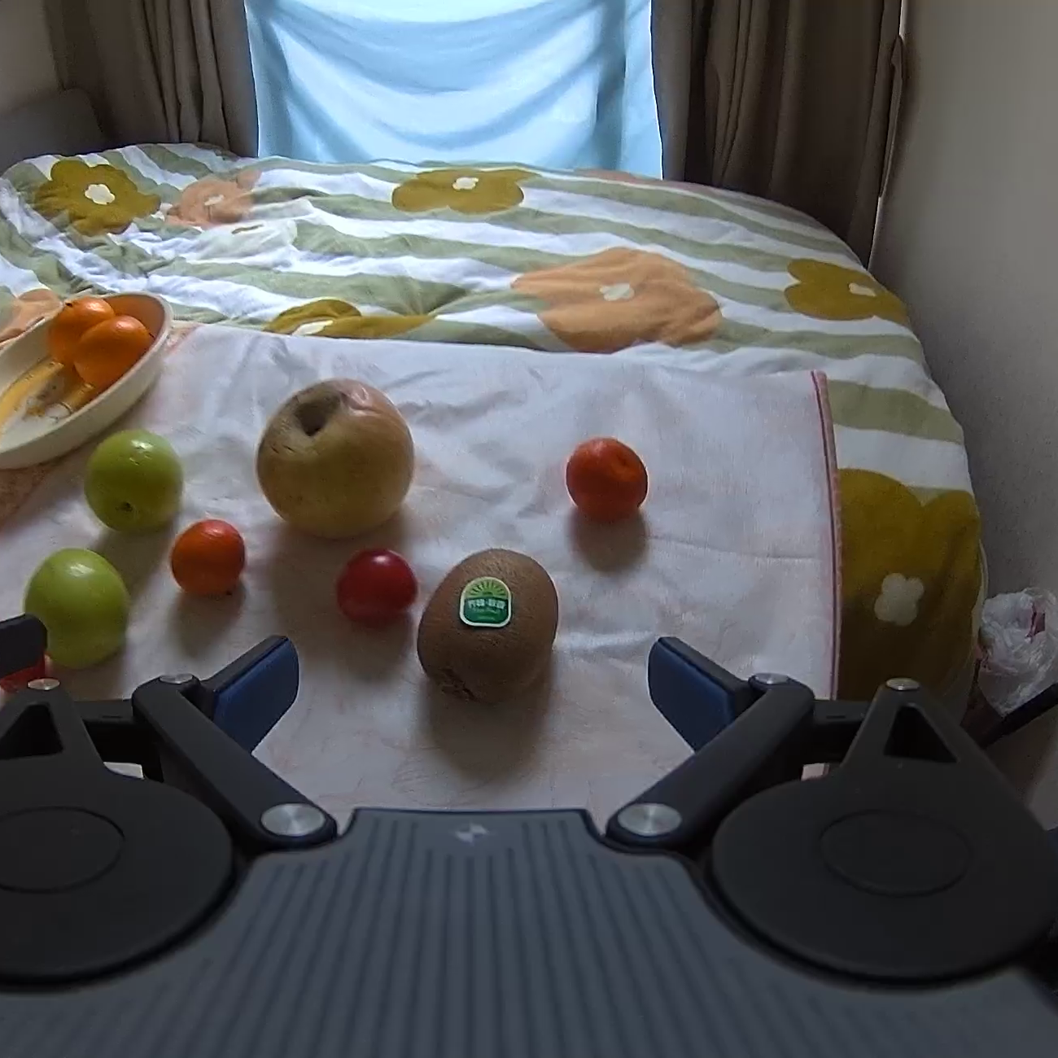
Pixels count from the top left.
The true width of the brown kiwi at <487, 623> is 1.9 inches.
Comparing the brown kiwi at <487, 623> with the flowered quilt at <461, 245>, the object at greater depth is the flowered quilt.
In camera coordinates, the cloth at <624, 406> has a depth of 13.4 inches.
